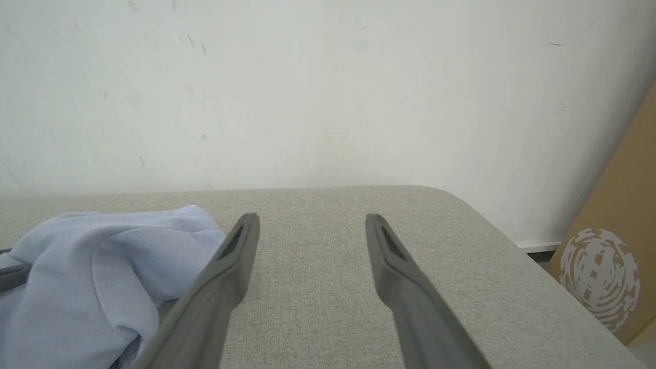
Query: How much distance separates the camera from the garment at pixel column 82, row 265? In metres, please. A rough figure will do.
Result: 0.15 metres
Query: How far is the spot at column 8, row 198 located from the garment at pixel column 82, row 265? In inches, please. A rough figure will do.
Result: 25 inches
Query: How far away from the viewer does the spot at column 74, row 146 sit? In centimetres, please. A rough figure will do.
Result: 48 centimetres
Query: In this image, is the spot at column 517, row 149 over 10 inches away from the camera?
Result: yes
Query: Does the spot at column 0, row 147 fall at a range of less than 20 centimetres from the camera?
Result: no
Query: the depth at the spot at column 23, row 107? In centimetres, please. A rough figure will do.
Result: 44 centimetres
